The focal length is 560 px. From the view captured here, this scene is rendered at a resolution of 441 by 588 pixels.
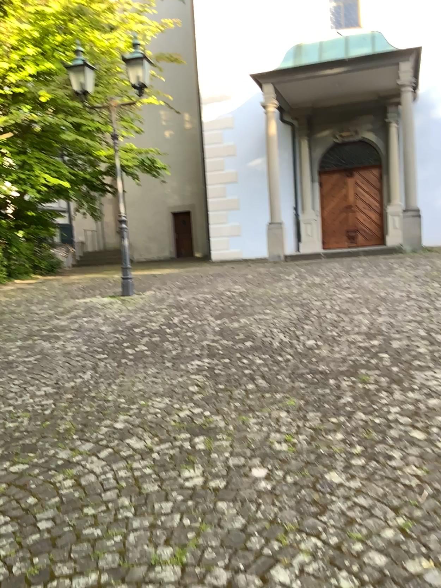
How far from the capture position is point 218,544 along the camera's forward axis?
201 cm

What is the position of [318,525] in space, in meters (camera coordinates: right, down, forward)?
(0.36, 0.85, 2.05)

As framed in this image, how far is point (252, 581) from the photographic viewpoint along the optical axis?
5.88 ft

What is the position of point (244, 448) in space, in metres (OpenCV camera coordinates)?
(0.12, 0.77, 2.78)

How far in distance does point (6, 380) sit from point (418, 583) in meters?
3.59

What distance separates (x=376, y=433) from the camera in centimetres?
278

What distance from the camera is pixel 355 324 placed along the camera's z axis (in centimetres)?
488

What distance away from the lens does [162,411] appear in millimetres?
3455

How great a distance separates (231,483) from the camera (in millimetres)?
2455

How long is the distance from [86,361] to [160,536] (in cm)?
295

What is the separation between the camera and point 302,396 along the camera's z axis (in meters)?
3.44

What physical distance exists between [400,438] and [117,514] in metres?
1.36

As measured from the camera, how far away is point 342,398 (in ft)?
10.9

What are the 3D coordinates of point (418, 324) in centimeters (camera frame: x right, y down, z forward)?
(164, 25, 461)

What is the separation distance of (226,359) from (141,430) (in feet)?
4.46

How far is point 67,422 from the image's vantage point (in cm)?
344

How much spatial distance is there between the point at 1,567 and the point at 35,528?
0.25 metres
